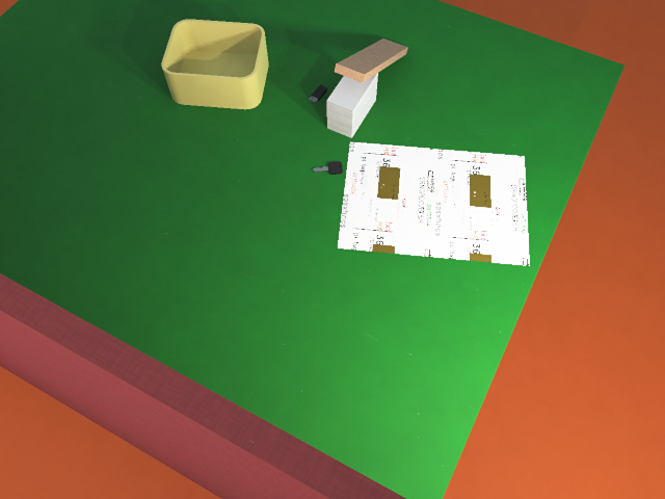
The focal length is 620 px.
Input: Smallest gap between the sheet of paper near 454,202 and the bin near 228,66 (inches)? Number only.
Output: 7.2
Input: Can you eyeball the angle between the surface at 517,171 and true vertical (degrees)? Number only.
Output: 90
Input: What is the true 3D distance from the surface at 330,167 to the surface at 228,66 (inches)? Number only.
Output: 11.8
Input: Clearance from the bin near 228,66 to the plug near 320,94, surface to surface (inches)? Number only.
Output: 3.4
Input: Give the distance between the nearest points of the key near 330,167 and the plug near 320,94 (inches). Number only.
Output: 5.2
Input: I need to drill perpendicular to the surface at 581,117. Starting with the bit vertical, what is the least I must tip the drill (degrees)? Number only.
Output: 0
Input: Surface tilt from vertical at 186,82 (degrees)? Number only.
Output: 0
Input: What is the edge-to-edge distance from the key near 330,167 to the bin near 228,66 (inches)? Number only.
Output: 6.8
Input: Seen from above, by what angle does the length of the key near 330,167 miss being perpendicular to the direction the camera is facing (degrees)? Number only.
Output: 5
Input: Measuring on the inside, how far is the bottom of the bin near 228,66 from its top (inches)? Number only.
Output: 2.7
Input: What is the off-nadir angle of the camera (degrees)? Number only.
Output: 29
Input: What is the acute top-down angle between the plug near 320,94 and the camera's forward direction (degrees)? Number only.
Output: 33
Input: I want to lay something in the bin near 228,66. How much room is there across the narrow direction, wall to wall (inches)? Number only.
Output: 4.9
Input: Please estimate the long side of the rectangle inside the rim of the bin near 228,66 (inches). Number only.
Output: 6.1
